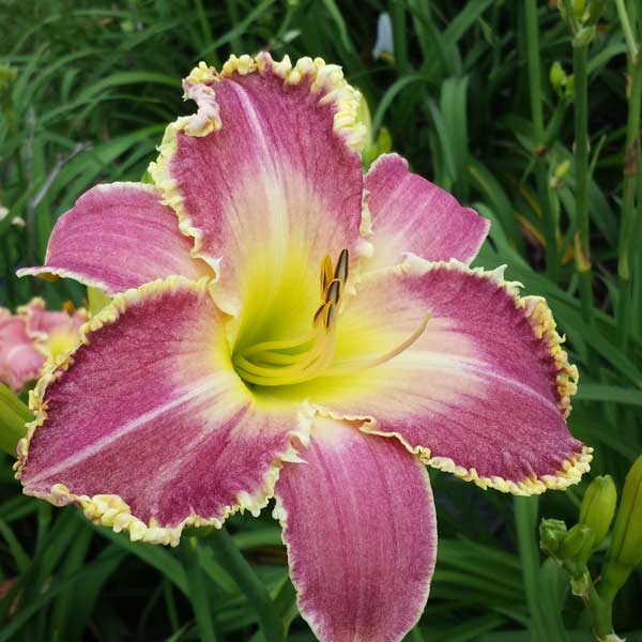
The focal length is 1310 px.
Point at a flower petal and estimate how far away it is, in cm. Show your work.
Pixel: (459, 375)
Opposite edges: (350, 302), (587, 464)
Size in pixels = √((587 − 350)² + (464 − 302)²) = 287 px
Real size ≈ 7.5 cm
Distance from the camera = focal length × real size ÷ size in pixels = 1310 × 7.5 ÷ 287 = 34.2 cm
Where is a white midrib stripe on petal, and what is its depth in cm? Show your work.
Pixel: (132, 426)
Opposite edges: (27, 484), (224, 379)
Size in pixels = √((224 − 27)² + (484 − 379)²) = 223 px
Real size ≈ 5.1 cm
Distance from the camera = focal length × real size ÷ size in pixels = 1310 × 5.1 ÷ 223 = 30.0 cm
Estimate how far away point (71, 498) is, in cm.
28.2
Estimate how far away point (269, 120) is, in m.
0.34
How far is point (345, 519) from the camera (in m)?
0.31
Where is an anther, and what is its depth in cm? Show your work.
Pixel: (325, 273)
Opposite edges: (322, 297), (327, 255)
Size in pixels = √((327 − 322)² + (297 − 255)²) = 42 px
Real size ≈ 1.1 cm
Distance from the camera = focal length × real size ÷ size in pixels = 1310 × 1.1 ÷ 42 = 34.3 cm
